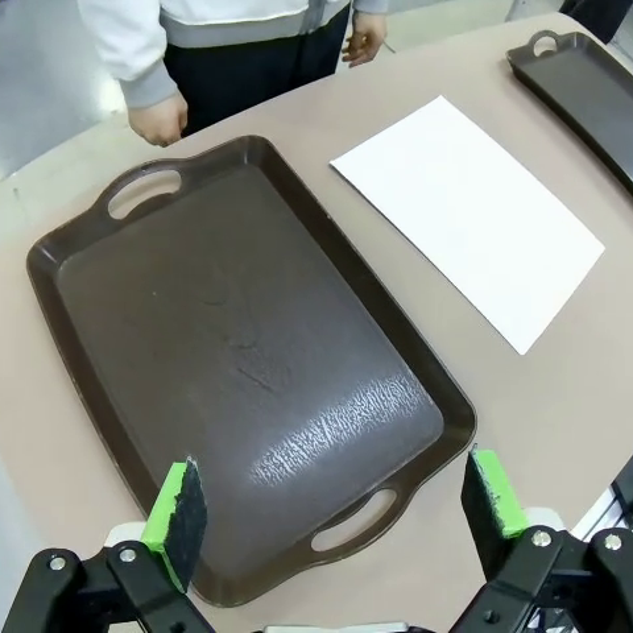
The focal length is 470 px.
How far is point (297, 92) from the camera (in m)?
0.551
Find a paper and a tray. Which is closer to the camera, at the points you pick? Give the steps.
Paper: pixel (456, 194), depth: about 52.9 cm
Tray: pixel (228, 335), depth: about 43.3 cm
Comparison: 43.3 < 52.9
Closer: tray
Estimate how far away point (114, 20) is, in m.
0.423
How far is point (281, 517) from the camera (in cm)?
38.6
